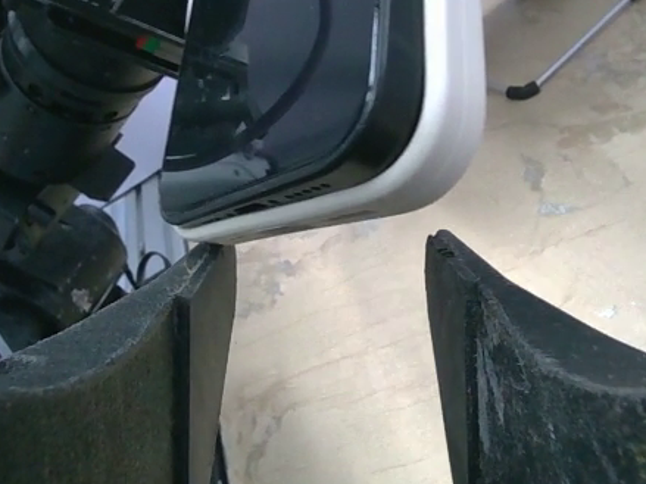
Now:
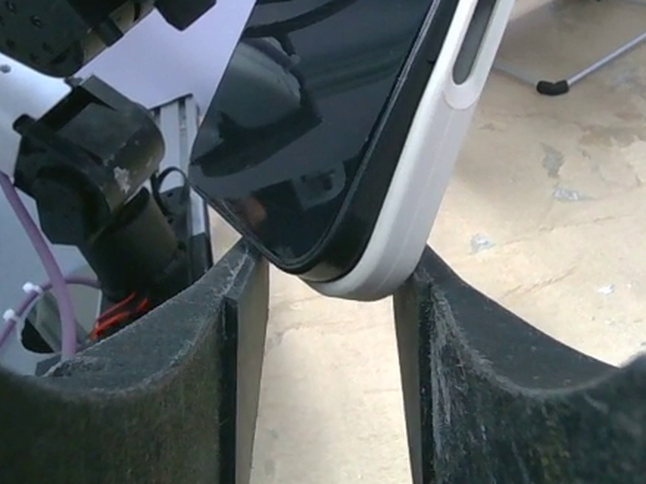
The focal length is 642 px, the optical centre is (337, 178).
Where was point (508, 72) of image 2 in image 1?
hidden
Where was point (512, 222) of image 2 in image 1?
[501, 250]
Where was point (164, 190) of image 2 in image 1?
[149, 275]
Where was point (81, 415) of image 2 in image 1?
on the gripper
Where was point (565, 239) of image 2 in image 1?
[558, 260]
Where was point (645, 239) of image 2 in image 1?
[642, 245]
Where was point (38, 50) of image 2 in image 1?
moved
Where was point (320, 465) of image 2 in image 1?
out of view
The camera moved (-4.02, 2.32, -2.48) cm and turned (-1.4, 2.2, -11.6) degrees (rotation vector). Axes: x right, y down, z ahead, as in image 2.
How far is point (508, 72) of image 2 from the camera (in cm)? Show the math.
Match in image 1: hidden, so can't triangulate
Depth by eye ≈ 56.9 cm
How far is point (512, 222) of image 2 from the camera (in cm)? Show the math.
Match in image 1: (501, 250)
Lens distortion: small
Without the rotation = (501, 250) rotated by (1.4, -2.2, 11.6) degrees = (459, 262)
Disparity in x = 459 - 512 = -53 px
Pixels from centre = 459 - 337 = 122 px
Depth = (focal length * move right - pixels from centre * move ahead) / disparity = (642 * (-4.02) - 122 * (-2.48)) / (-53) = (-2580.84 - (-302.56)) / (-53) = -2278.28 / (-53) = 43.0 cm
